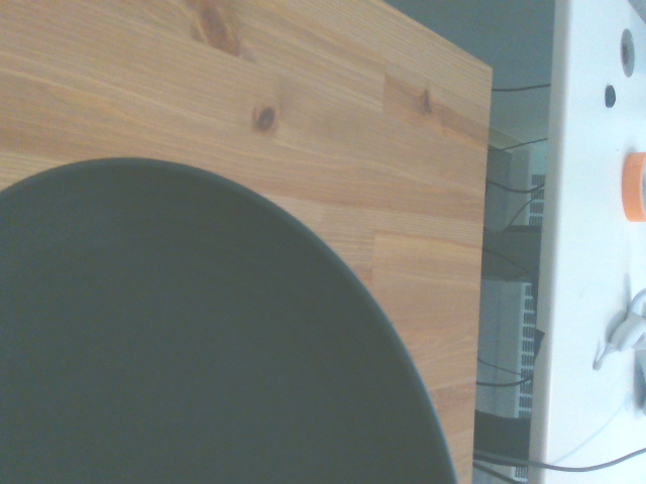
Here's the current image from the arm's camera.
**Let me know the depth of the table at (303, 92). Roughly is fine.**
Roughly 42 cm.

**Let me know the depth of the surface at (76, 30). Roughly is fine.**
Roughly 30 cm.

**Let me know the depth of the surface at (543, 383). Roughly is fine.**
Roughly 71 cm.

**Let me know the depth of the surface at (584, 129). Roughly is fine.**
Roughly 77 cm.

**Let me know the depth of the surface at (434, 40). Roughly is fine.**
Roughly 54 cm.

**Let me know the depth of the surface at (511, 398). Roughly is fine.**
Roughly 204 cm.

